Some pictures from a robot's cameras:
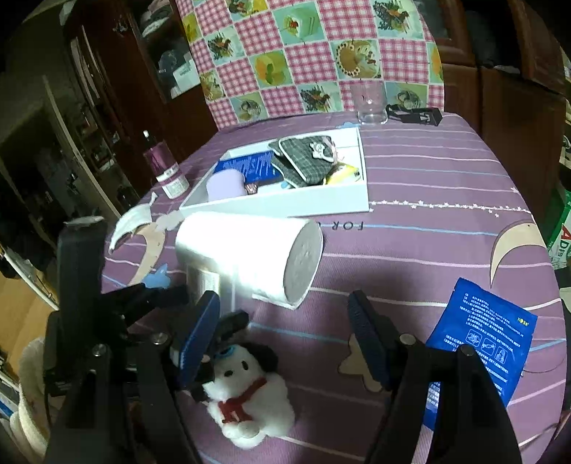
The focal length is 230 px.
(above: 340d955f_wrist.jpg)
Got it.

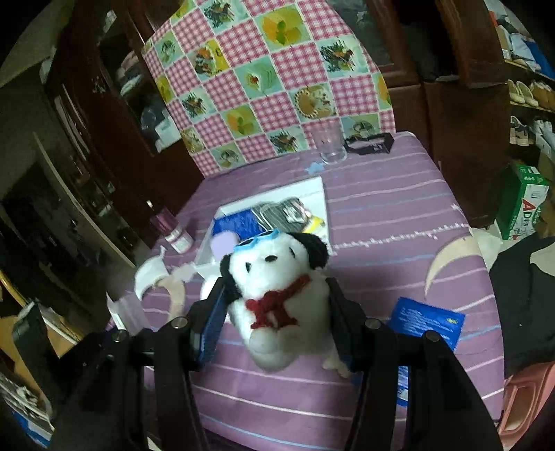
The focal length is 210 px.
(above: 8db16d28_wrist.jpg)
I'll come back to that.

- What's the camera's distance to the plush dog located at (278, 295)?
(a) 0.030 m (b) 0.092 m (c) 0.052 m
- b
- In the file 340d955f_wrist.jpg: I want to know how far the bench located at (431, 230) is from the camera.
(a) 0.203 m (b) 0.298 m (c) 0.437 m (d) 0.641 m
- a
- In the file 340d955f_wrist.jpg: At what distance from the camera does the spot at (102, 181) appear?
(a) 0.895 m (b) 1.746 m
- b
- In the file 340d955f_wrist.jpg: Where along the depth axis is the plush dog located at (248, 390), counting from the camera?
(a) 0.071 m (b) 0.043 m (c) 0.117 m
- c
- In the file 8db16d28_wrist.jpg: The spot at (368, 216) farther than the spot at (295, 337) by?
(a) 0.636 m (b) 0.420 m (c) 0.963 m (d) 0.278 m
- d
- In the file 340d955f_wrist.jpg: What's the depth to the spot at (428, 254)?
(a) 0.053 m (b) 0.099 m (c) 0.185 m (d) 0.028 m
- c
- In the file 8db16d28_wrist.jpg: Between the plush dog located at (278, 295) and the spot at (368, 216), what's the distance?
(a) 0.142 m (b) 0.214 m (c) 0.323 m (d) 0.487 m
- c
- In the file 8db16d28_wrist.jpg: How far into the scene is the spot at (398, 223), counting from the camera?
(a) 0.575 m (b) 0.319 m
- b
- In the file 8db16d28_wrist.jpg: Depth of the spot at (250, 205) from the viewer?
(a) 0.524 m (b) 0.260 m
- a
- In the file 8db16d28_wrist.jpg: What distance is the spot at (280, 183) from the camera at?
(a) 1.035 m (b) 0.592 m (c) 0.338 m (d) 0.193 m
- b
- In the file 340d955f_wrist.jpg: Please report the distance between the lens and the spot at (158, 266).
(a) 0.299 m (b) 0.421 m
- a
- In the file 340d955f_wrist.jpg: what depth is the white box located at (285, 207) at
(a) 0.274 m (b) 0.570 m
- a
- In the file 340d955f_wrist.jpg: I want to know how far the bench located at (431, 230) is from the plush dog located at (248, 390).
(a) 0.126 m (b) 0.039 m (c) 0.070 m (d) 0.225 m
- d
